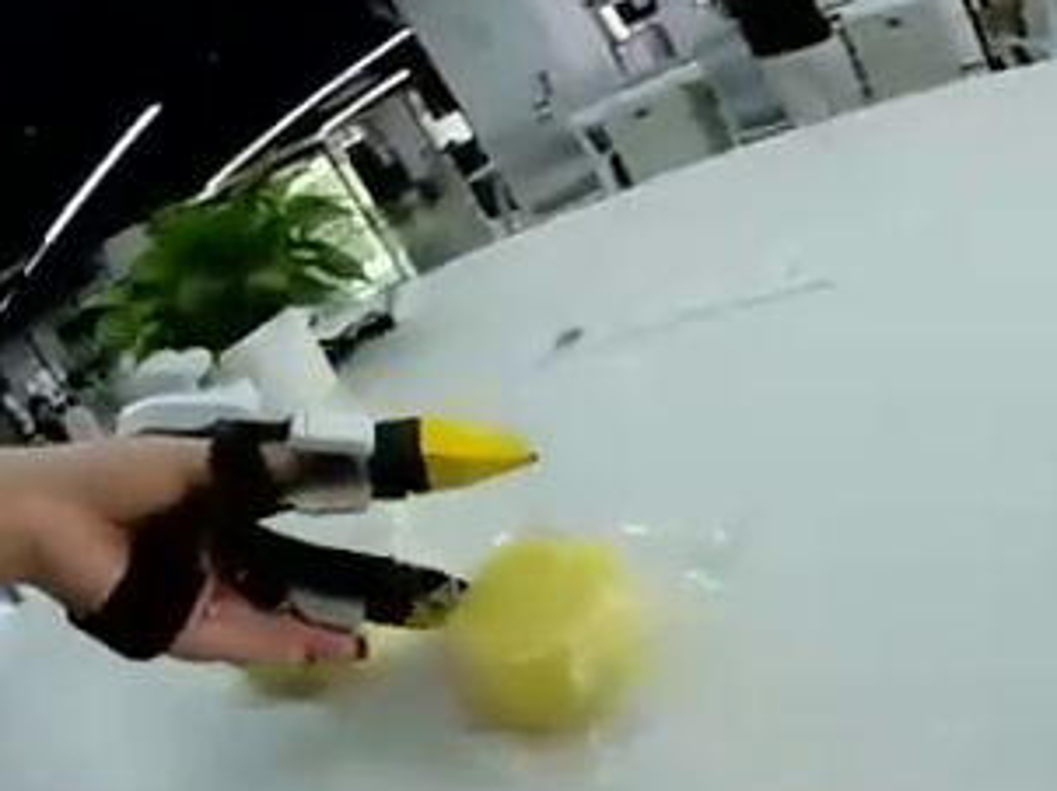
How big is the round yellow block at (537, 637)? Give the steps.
True span ~ 7.8 cm
Endpoints: (449, 637), (645, 637)
Apparent span = 645 - 449 = 196 px
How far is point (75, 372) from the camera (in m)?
5.792
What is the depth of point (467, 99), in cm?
502.3
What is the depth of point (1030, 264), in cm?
32.5
